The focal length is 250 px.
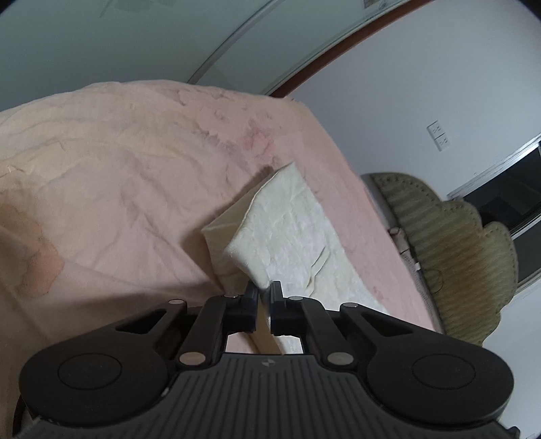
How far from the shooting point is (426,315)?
2.658 ft

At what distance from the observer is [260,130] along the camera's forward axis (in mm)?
323

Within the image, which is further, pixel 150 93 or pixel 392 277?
pixel 392 277

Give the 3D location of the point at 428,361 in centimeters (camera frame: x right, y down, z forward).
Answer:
(4.6, 3.9, 5.3)

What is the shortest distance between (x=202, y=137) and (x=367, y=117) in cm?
144.1

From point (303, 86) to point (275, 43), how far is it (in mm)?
605

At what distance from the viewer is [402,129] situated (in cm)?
130.2

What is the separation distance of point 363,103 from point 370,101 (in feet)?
0.160

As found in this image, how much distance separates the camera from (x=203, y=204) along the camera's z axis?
196 mm

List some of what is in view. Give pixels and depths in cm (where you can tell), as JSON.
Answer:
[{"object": "white wall socket", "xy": [436, 132], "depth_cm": 122.1}, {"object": "dark window", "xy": [507, 199]}, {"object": "olive scalloped upholstered headboard", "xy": [463, 250], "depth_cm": 133.1}, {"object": "wrinkled pink cover", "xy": [118, 189], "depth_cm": 14.5}]

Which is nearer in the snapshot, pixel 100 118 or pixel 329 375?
pixel 329 375

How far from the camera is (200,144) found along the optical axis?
8.69 inches

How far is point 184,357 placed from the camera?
61 millimetres

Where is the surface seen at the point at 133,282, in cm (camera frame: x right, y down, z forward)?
(-7.9, 3.3, 13.0)

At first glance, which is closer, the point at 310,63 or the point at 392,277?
the point at 392,277

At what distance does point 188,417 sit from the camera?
1.58 inches

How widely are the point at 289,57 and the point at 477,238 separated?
1.642 m

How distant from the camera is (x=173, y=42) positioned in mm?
524
